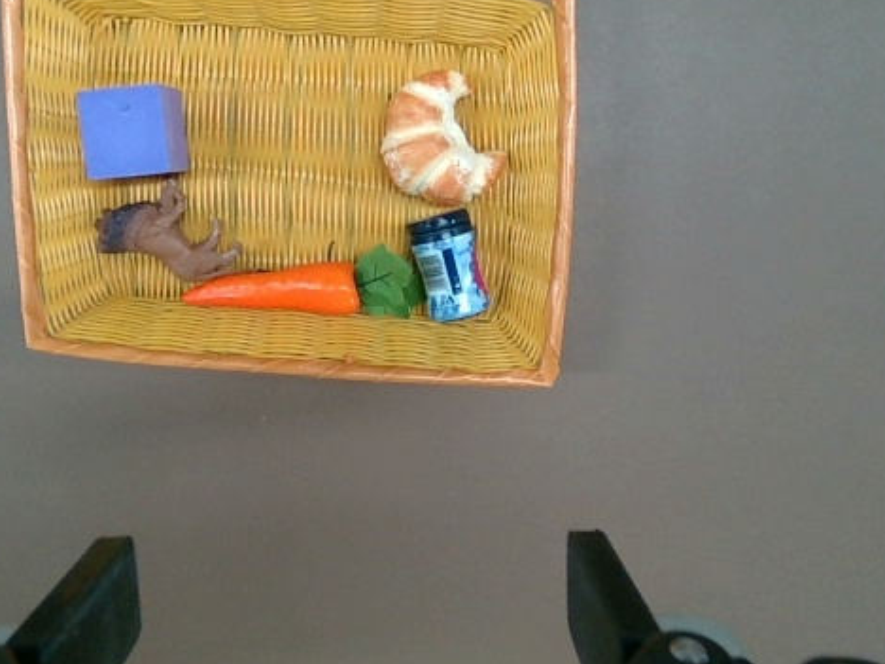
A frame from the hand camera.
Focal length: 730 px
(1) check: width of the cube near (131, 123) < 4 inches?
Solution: Yes.
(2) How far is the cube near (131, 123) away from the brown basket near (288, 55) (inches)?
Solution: Around 5.2 inches.
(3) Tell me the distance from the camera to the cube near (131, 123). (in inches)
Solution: Around 20.3 inches.
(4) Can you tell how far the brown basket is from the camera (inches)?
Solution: Around 22.3 inches.
